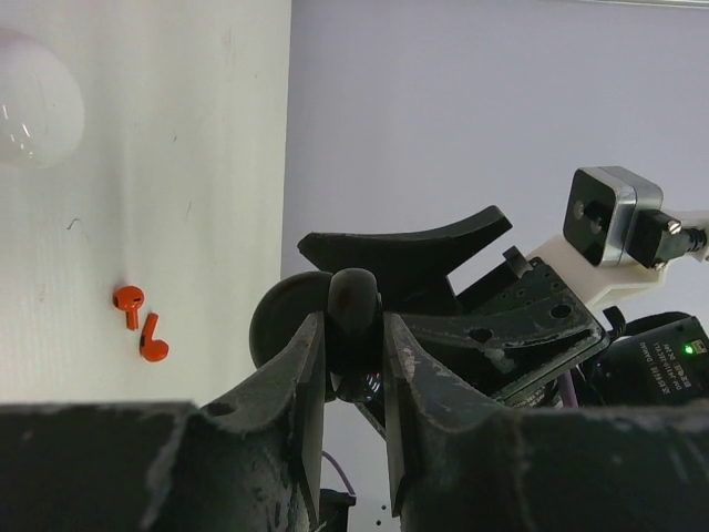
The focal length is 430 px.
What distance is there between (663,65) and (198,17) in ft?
2.480

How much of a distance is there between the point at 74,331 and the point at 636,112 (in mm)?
857

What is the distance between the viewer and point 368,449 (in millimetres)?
845

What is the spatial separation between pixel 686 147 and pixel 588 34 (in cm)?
26.0

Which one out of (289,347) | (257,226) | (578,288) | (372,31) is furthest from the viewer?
(372,31)

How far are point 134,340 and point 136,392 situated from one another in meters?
0.037

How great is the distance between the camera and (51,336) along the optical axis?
0.666 feet

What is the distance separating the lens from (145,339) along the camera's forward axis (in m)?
0.285

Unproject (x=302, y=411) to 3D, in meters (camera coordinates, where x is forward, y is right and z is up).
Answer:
(0.072, -0.010, -0.025)

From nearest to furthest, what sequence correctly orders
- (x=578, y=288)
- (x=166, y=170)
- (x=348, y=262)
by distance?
(x=578, y=288) < (x=348, y=262) < (x=166, y=170)

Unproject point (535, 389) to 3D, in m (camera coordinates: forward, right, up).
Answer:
(0.179, 0.072, -0.052)

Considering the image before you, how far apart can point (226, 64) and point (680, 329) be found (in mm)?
410

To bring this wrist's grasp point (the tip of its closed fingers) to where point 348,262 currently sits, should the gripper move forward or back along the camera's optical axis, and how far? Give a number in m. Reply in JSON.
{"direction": "forward", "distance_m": 0.102}

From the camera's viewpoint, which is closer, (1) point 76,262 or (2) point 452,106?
(1) point 76,262

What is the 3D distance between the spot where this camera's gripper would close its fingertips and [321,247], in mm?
104

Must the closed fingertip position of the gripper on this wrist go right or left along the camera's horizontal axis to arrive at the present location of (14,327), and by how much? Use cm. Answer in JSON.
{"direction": "left", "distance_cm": 14.5}

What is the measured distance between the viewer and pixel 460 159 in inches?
29.64

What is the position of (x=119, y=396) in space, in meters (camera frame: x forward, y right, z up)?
(0.264, -0.150, -0.081)

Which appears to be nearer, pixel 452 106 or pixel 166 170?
pixel 166 170

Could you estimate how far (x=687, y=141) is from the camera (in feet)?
2.425

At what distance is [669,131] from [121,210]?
85.3 cm

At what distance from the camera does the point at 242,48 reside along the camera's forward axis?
444 millimetres

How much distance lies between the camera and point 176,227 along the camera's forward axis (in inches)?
12.86

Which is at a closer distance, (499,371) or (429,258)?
(499,371)

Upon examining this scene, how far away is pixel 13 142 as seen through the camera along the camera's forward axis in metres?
0.156

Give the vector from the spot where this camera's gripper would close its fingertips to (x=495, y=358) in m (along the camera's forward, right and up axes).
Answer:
(0.026, 0.057, -0.019)

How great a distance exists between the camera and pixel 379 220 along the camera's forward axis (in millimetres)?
774
